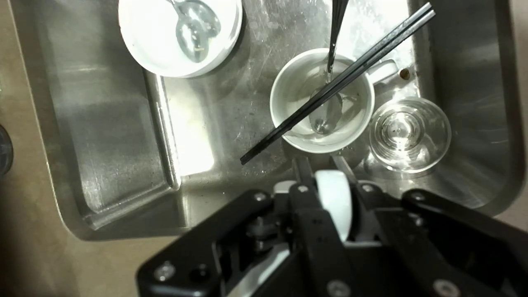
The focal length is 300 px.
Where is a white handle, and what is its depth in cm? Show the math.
Position in the image: (384, 69)
Edges: (369, 77), (396, 64)
Apparent size = sqrt((396 - 369)**2 + (77 - 64)**2) = 30 px
Physical size ~ 3.0 cm
Distance = focal length * physical size / apparent size = 300 * 3.0 / 30 = 30.0 cm
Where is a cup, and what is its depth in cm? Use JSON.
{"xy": [299, 79], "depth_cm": 35.1}
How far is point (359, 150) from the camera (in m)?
0.386
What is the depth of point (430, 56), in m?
0.343
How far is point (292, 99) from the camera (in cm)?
36.4
